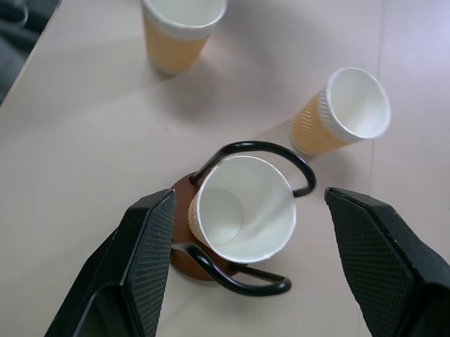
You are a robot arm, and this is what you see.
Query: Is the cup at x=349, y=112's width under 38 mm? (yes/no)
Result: No
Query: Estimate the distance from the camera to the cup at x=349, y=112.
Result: About 300 mm
